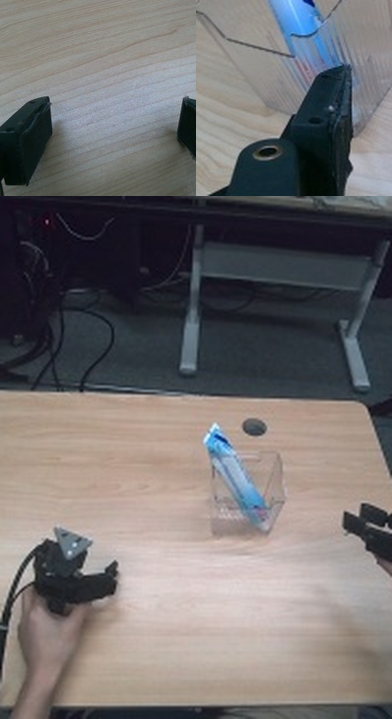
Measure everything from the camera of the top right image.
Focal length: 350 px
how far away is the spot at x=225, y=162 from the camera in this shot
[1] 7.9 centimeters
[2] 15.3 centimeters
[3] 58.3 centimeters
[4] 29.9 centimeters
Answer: 4
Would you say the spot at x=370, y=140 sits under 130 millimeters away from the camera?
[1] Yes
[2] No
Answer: 2
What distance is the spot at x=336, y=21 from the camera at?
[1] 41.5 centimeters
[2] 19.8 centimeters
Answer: 2
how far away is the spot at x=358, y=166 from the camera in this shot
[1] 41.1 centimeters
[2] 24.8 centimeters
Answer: 2
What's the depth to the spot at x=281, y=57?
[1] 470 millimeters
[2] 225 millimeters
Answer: 2
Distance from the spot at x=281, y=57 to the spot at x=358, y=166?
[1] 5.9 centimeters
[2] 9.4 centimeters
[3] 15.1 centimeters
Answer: 2
